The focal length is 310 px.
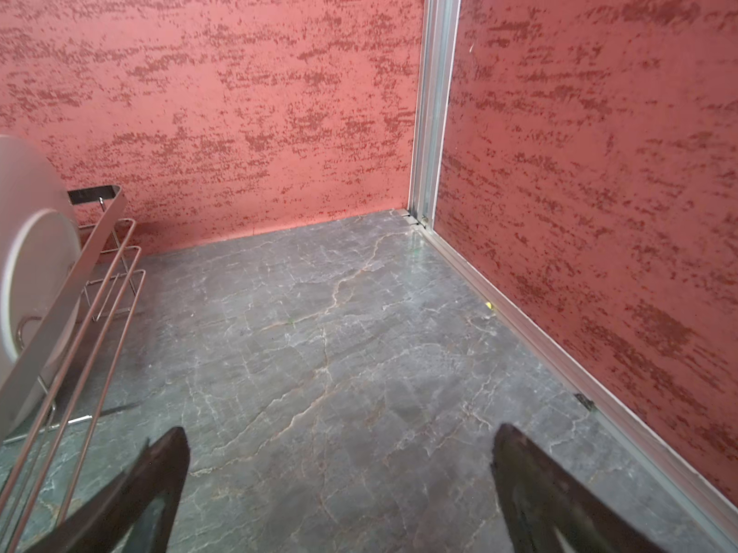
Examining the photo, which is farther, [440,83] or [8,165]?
[440,83]

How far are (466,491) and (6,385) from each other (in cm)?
24.0

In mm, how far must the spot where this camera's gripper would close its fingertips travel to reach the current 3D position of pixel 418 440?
144

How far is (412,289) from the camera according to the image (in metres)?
0.345

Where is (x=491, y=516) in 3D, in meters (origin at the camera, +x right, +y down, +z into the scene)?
(0.069, 0.129, 0.189)

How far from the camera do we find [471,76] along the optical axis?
1.298 ft

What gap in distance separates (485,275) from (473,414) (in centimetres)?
24.7

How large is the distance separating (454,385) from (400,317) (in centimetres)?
8.0

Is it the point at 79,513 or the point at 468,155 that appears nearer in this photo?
the point at 79,513

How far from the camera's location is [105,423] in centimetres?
21.6

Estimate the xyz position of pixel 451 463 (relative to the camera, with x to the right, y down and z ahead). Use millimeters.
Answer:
(52, 113, 211)

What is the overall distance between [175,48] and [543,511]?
1.489ft

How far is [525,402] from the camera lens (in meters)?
0.246

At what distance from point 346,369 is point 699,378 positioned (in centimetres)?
25.3

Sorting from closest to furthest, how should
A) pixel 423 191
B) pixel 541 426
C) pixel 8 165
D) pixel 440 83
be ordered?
pixel 8 165, pixel 541 426, pixel 440 83, pixel 423 191

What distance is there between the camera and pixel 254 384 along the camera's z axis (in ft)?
0.811

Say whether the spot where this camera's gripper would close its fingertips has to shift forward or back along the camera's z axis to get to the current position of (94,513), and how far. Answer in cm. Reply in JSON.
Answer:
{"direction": "back", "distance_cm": 3.7}

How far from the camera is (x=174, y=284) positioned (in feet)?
1.134

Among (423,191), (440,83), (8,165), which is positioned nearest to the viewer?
(8,165)

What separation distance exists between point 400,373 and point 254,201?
0.321m

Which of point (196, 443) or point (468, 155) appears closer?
point (196, 443)

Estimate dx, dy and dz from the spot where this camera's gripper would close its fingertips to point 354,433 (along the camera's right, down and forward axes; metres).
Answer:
(-0.001, 0.054, 0.126)

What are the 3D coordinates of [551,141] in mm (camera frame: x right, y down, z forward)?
(172, -120, 314)

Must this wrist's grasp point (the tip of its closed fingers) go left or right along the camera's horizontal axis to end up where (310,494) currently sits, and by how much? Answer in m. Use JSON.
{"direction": "left", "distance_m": 0.027}

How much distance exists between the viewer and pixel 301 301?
1.074ft

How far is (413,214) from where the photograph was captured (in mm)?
542

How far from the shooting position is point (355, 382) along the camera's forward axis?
0.254 metres
